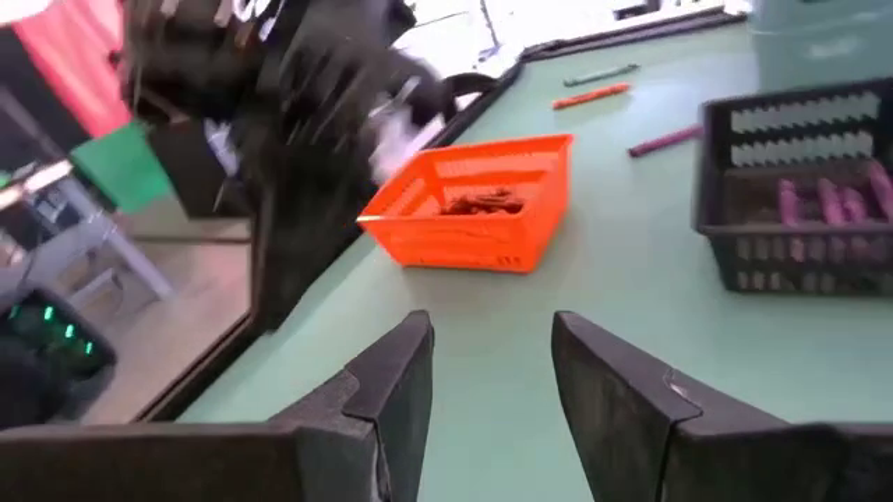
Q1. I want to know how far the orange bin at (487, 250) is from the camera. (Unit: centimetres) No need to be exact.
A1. That's 32 cm.

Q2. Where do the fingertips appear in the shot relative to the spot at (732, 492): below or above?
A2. The fingertips appear above the spot at (732, 492) in the shot.

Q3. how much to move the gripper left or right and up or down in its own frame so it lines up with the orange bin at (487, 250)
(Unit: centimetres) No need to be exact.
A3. Move 1 cm to the right and 5 cm down.

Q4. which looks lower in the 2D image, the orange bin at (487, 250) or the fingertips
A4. In the 2D image, the fingertips appear lower than the orange bin at (487, 250).

